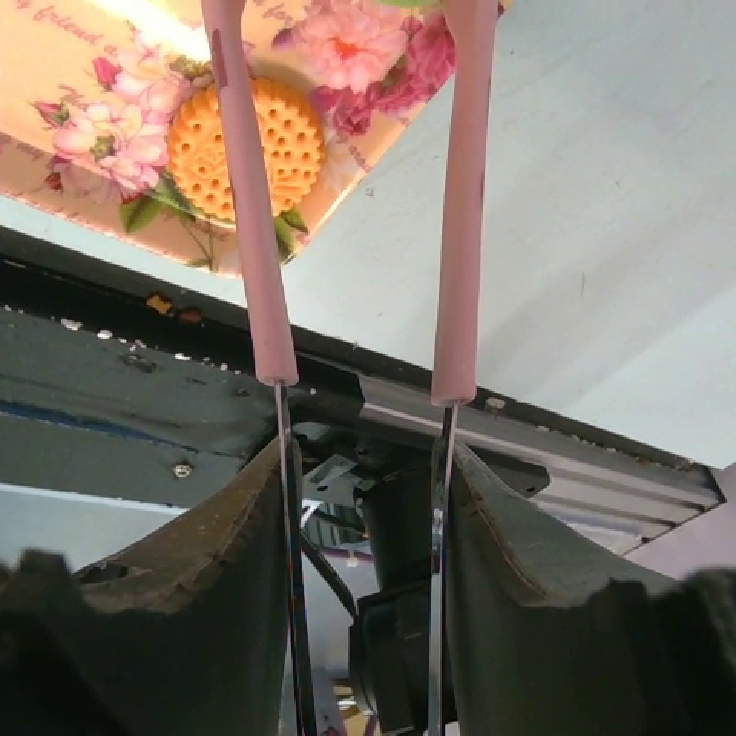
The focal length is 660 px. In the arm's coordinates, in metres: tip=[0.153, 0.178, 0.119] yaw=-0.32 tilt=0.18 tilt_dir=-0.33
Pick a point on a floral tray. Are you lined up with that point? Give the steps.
Floral tray: at (25, 92)
Where the gripper would land: (308, 182)
Error right in the picture ≈ -0.076 m
Error up in the picture ≈ 0.035 m
Picture right, in the arm's axes = (cos(yaw), sin(yaw)) = (cos(-0.32), sin(-0.32)) = (0.949, -0.315)
Picture up, in the arm's axes = (-sin(yaw), cos(yaw)) = (0.315, 0.949)
Move = error right * picture right + error up * picture up = -0.076 * (0.949, -0.315) + 0.035 * (0.315, 0.949) = (-0.061, 0.057) m
Goal = tip + move = (0.153, 0.178) + (-0.061, 0.057) = (0.092, 0.235) m
Length of the move = sqrt((-0.061)^2 + 0.057^2) = 0.083 m
Lined up (within 0.02 m)? 0.083 >= 0.02, so no
